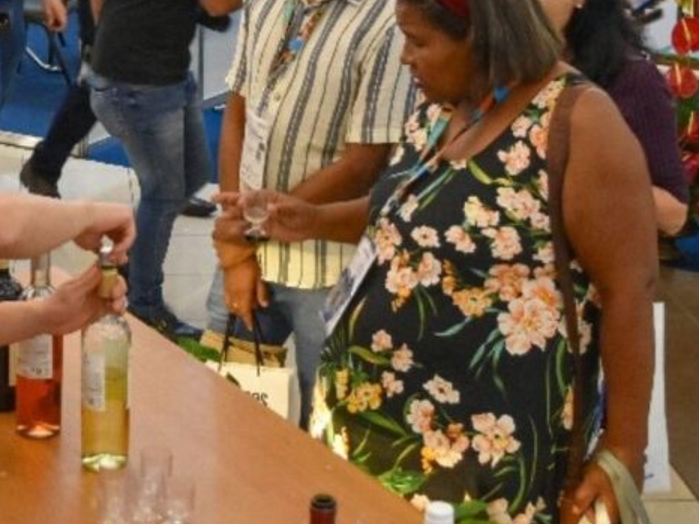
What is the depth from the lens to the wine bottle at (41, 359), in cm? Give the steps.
Edge pixels: (39, 257), (38, 440)
Real size across the view ≈ 28.1 cm
Size in the image = √((39 − 38)² + (440 − 257)²) = 183 px
Focal length ≈ 1580 px
Distance from the camera = focal length × real size / size in the image = 1580 × 28.1 / 183 = 242.6 cm
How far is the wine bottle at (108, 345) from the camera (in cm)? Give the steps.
Edge pixels: (105, 245), (105, 471)
Real size across the view ≈ 33.0 cm
Size in the image = 471 − 245 = 226 px
Distance from the camera = focal length × real size / size in the image = 1580 × 33.0 / 226 = 230.7 cm
